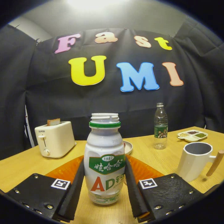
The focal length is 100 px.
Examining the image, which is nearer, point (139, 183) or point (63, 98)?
point (139, 183)

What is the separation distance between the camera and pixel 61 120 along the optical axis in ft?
2.539

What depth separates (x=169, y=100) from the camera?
84.3 centimetres

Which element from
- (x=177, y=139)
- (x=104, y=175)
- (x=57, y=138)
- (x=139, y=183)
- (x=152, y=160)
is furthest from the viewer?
(x=177, y=139)

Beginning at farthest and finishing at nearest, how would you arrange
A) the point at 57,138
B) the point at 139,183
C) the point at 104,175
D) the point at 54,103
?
the point at 54,103, the point at 57,138, the point at 104,175, the point at 139,183

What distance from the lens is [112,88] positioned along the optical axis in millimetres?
817

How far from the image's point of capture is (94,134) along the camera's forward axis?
0.111 meters

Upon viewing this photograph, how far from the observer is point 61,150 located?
35.8cm

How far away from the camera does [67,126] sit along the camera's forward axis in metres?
0.478

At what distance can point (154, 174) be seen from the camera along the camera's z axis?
80mm

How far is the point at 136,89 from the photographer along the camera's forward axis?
82.9 cm

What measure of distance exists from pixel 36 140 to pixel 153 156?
0.991 meters

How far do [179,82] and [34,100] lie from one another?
1.446 m

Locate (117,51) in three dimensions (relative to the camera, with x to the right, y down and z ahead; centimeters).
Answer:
(5.9, -68.0, 83.2)

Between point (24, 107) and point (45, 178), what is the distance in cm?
103.5

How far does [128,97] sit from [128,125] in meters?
0.262

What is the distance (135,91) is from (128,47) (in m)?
0.571

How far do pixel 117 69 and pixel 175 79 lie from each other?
0.609m

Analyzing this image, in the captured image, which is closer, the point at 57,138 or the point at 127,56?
the point at 57,138

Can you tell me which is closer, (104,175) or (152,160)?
(104,175)

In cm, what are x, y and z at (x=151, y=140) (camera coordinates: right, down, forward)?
(21.7, 17.4, 50.9)

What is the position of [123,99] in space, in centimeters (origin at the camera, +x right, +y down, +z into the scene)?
(9.5, -11.8, 82.0)

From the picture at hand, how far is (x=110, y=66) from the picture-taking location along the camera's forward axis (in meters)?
0.823
